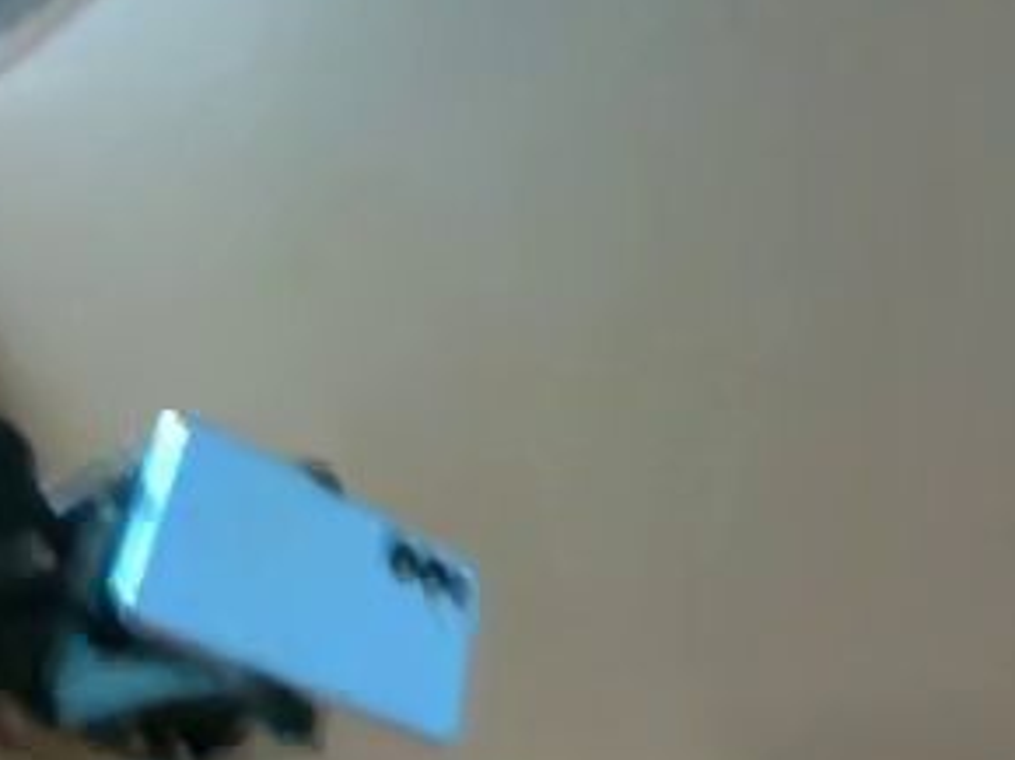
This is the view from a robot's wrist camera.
### What's the overall length of the distant phone?
(A) 72mm
(B) 37mm
(C) 140mm
(C) 140mm

### From this photo, how wide is the distant phone?
(A) 69mm
(B) 129mm
(A) 69mm

### What's the range from the camera to the distant phone?
(A) 138mm
(B) 397mm
(C) 234mm
(B) 397mm

